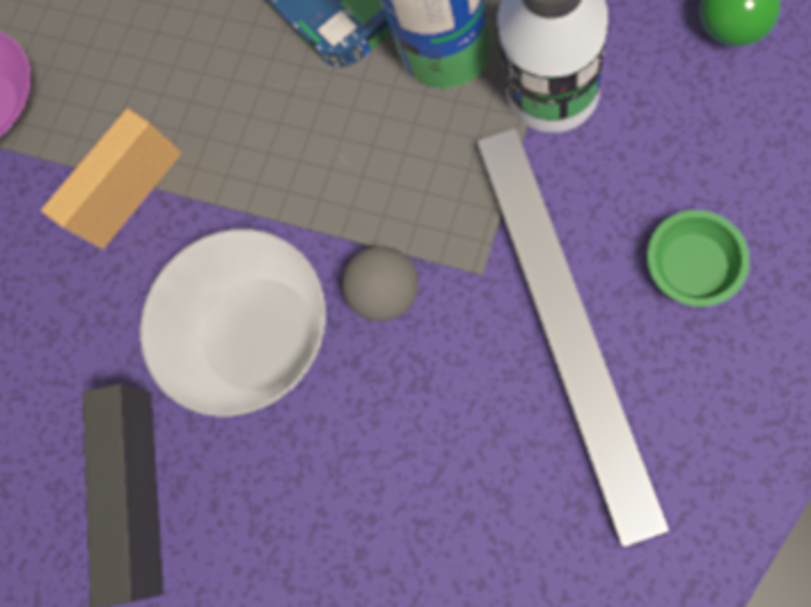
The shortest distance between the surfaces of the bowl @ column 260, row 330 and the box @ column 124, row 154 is 6.0 cm.
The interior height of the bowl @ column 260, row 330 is 3.9 cm.
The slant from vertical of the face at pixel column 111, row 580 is 90 deg.
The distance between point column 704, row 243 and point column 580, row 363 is 9.4 cm.
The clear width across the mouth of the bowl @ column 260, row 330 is 9.1 cm.
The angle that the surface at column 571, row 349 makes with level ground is 0 deg.
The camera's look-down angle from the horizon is 74 deg.
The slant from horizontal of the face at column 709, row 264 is 0 deg.
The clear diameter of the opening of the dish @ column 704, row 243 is 4.4 cm.
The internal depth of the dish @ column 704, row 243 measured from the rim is 1.4 cm.
